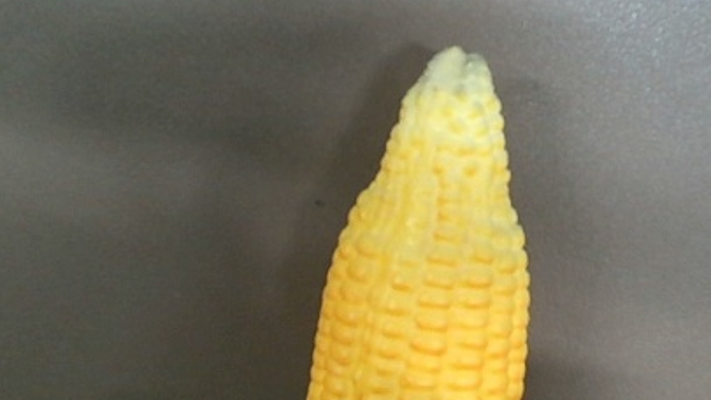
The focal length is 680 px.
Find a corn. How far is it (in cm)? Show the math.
Location: (418, 367)
Edge pixels: (318, 327), (525, 353)
Span in the image = sqrt((525 - 318)**2 + (353 - 327)**2) = 209 px
Physical span ~ 3.9 cm
Distance from the camera = focal length * physical span / span in the image = 680 * 3.9 / 209 = 12.7 cm
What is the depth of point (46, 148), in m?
0.14
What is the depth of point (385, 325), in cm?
11.9
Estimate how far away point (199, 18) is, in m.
0.14
